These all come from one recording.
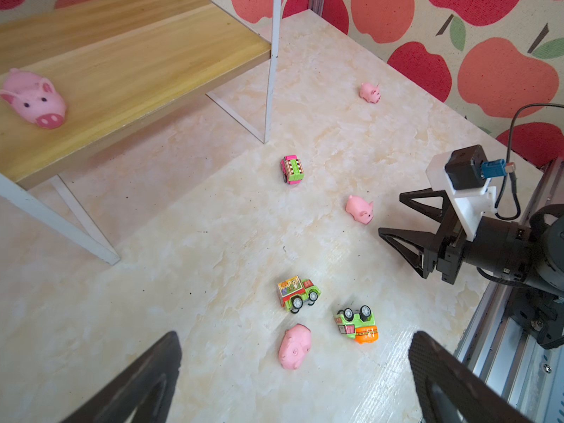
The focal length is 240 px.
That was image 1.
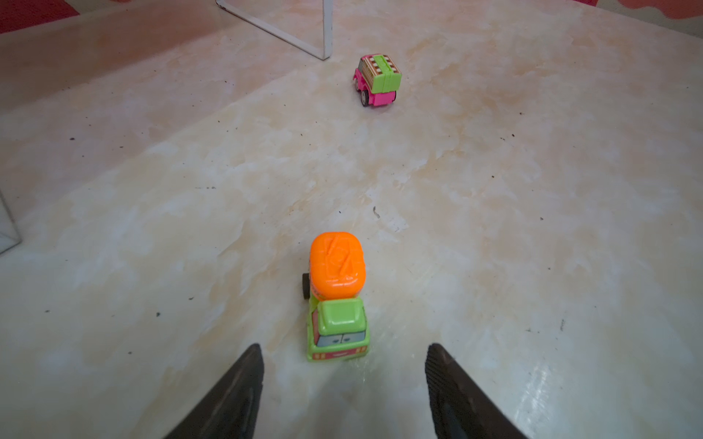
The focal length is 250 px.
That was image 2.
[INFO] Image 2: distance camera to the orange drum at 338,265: 111 millimetres
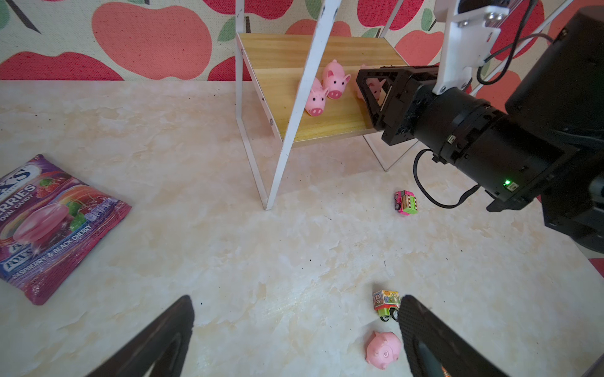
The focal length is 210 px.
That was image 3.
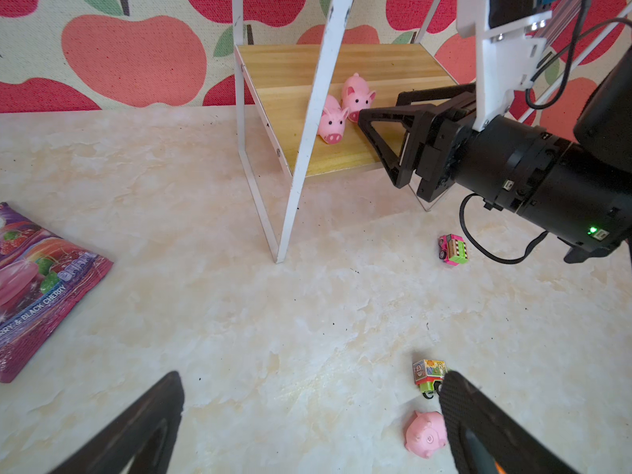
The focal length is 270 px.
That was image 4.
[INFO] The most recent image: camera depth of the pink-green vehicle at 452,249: 407 millimetres
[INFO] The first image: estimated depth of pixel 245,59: 282 millimetres
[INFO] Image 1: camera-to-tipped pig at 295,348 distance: 272 millimetres
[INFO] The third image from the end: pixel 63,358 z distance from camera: 119 millimetres
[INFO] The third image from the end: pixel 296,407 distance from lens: 111 millimetres
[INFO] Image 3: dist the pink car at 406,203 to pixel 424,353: 362 millimetres
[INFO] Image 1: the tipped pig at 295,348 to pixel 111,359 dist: 205 millimetres
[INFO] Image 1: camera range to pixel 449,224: 270 millimetres
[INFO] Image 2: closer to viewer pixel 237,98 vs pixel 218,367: pixel 218,367
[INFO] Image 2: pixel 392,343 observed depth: 125 millimetres
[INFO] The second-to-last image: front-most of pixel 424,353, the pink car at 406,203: pixel 424,353
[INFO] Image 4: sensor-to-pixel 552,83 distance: 658 millimetres
